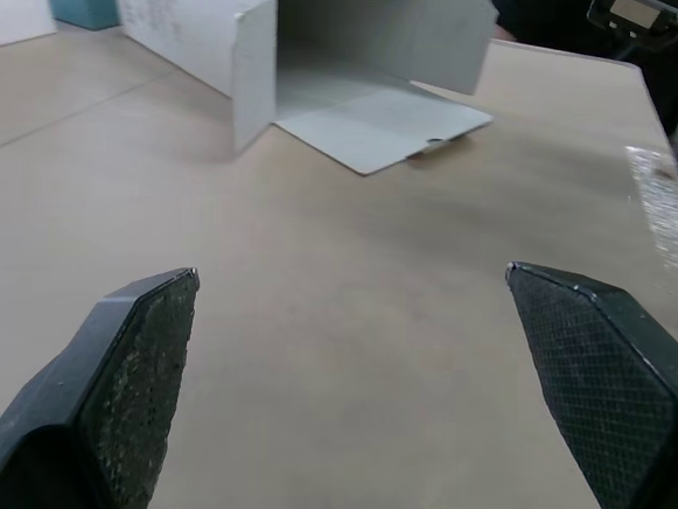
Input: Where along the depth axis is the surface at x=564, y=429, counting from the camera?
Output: 8.1 cm.
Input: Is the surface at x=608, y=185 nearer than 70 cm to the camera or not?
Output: Yes.
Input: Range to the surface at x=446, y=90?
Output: 39.7 cm.
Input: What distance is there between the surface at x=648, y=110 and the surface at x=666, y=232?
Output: 22.3 cm.
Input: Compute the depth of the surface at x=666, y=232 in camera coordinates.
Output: 25.9 cm.
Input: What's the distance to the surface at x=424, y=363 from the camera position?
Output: 16.5 cm.
